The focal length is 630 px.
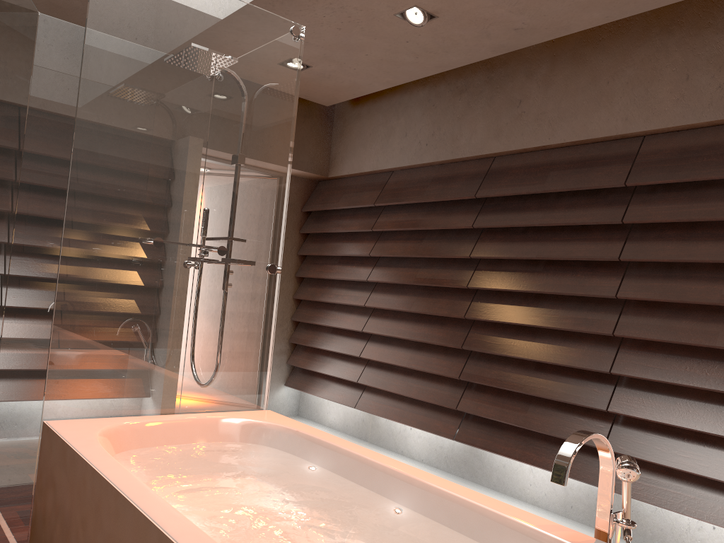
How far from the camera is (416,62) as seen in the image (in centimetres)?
389

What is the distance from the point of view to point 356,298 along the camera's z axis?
4.78m

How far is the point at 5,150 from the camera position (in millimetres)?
2649

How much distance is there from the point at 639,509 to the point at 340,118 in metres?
3.62

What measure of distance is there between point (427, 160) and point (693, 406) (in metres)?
2.33

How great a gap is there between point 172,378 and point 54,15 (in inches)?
99.7

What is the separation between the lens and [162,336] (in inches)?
95.5

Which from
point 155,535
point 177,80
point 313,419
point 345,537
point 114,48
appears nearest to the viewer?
point 155,535

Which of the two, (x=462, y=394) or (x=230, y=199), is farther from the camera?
(x=462, y=394)

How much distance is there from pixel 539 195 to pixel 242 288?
1.93 m

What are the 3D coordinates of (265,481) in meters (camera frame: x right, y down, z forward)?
(-0.31, 0.67, 1.99)

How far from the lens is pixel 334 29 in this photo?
3.51m

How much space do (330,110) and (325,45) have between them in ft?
5.10

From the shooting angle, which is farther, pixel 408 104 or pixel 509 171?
pixel 408 104

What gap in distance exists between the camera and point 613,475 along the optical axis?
60.6 inches

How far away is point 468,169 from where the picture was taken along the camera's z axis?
13.6 feet

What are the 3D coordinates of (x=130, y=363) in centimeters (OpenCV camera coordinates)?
(-87, 34, 235)

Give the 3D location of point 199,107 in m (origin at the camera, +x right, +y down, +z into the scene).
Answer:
(-0.65, -0.65, 2.49)

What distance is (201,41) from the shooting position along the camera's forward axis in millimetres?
2489

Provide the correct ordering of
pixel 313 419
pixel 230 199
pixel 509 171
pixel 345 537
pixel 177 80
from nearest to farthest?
pixel 345 537 < pixel 177 80 < pixel 230 199 < pixel 509 171 < pixel 313 419

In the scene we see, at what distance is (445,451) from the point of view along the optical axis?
4138 mm

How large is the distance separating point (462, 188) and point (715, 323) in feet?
5.71
